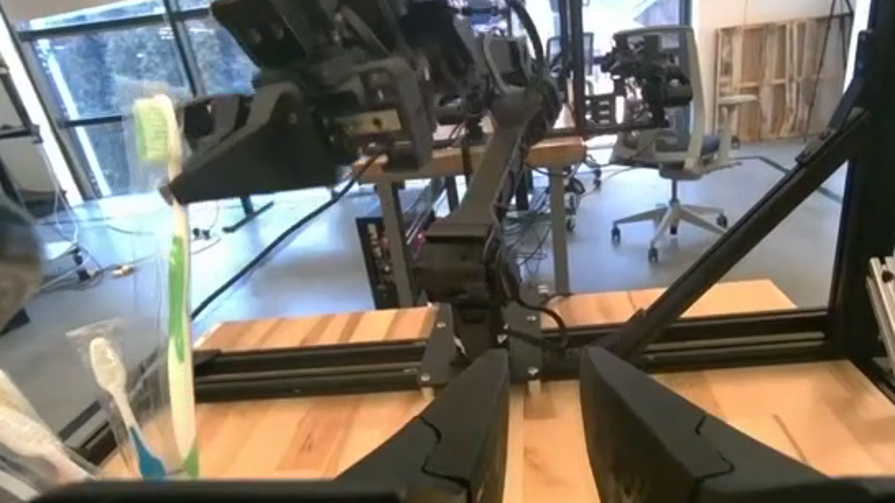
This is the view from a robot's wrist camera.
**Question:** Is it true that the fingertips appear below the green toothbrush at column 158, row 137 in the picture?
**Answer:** Yes.

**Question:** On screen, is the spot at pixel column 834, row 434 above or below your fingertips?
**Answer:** The spot at pixel column 834, row 434 appears below the fingertips in the shot.

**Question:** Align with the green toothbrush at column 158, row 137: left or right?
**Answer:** I'd say left.

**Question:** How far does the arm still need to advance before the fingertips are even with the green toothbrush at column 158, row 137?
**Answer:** 15.5 cm forward.

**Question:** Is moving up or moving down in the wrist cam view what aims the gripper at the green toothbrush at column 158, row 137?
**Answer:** The answer is up.

